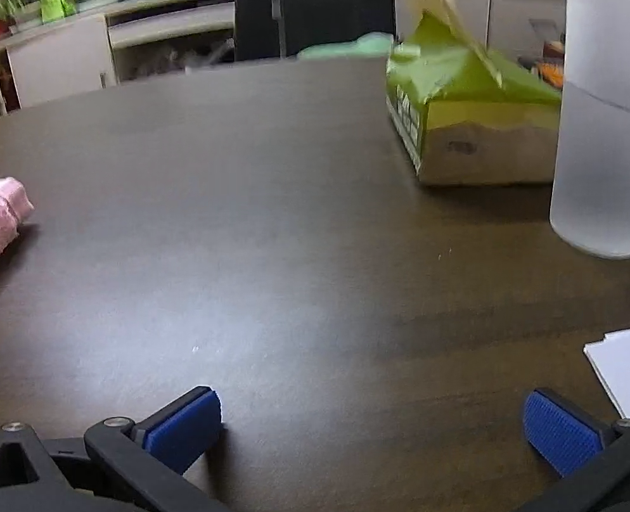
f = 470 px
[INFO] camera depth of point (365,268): 0.212 m
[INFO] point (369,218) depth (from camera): 0.245 m
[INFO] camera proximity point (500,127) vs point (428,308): point (428,308)
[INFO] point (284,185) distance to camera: 0.279 m
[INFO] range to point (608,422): 0.133 m
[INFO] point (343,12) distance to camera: 1.173 m
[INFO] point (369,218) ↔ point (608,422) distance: 0.154 m
